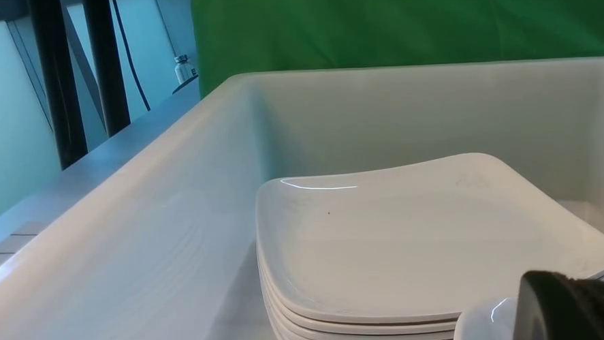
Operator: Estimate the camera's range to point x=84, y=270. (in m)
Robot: 0.31
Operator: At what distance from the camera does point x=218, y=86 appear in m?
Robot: 0.67
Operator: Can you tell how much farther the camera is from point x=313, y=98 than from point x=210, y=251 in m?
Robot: 0.14
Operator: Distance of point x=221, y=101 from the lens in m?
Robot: 0.56
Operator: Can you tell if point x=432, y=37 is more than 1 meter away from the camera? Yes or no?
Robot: no
